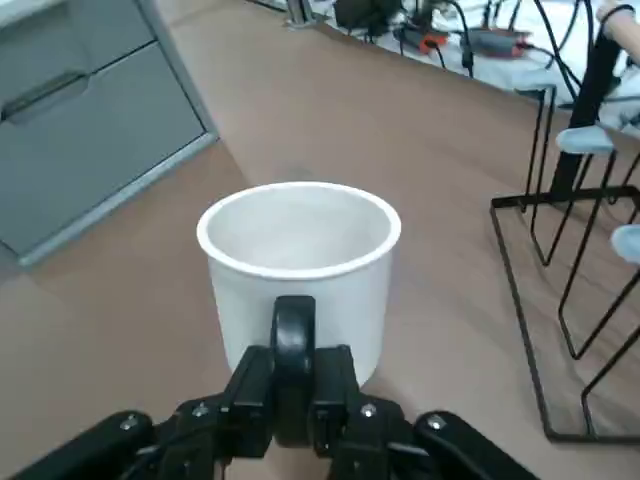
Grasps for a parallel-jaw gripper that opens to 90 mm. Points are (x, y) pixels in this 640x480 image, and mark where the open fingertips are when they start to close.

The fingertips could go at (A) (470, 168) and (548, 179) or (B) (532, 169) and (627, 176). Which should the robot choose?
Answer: B

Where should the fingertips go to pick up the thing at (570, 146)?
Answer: [[531, 165], [631, 181]]

